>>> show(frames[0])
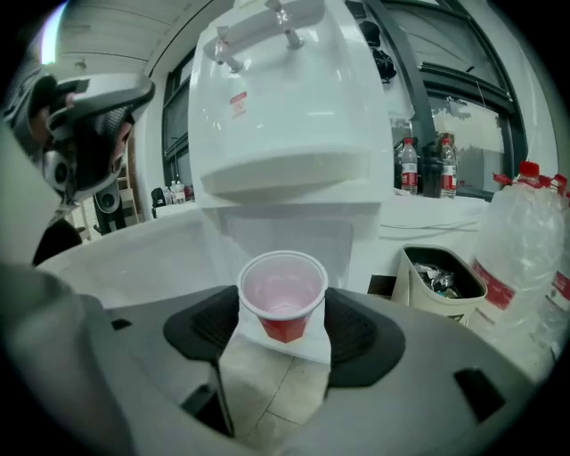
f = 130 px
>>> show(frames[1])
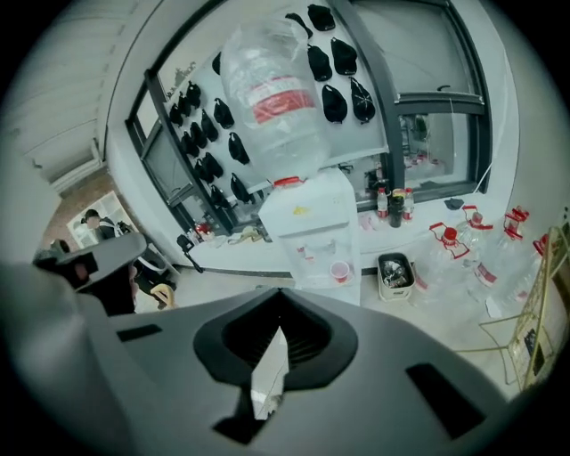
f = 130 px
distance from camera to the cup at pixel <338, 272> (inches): 21.0
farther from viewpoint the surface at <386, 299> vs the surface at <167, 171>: surface at <167, 171>
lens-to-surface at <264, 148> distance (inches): 14.2
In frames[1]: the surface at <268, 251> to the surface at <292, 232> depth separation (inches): 25.6
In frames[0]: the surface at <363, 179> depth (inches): 4.8
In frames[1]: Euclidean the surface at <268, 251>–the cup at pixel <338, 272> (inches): 26.1
